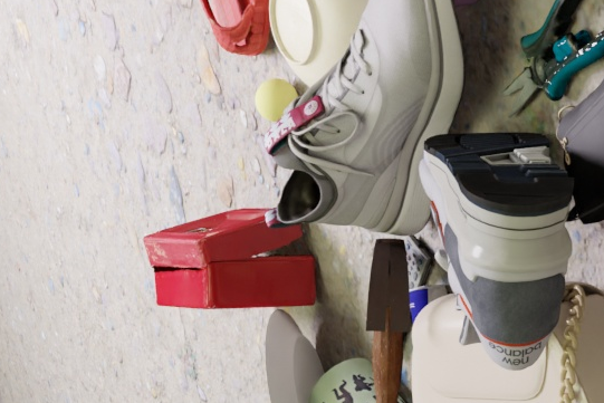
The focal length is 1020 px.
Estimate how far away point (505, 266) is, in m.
0.604
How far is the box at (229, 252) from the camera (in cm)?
105.9
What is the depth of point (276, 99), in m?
0.939
